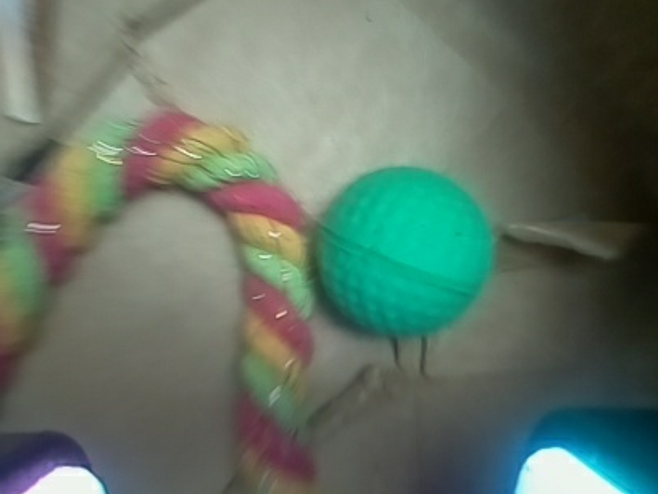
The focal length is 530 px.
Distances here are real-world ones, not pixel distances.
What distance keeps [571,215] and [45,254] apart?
5.62 inches

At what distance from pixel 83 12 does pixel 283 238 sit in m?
0.079

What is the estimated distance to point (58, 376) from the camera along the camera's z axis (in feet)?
0.428

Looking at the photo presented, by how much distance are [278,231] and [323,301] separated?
0.022 metres

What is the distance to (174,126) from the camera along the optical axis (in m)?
0.132

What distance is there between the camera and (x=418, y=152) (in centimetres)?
15.1

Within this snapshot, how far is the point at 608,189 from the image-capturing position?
0.158m

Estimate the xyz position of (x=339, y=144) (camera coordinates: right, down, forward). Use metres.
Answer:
(0.003, -0.028, 0.146)

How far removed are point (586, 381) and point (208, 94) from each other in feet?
0.427

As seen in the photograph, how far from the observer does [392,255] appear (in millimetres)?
118

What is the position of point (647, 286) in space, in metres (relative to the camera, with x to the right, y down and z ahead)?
(0.090, 0.011, 0.152)

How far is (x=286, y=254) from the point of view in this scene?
13.6 centimetres

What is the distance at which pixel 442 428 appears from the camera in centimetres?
14.7

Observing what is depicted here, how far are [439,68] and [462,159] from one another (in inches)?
1.02

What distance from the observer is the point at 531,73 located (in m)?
0.158

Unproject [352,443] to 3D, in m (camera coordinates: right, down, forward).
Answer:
(0.007, 0.054, 0.144)

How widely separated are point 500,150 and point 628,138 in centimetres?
3.7

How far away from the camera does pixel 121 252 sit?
13.5 cm
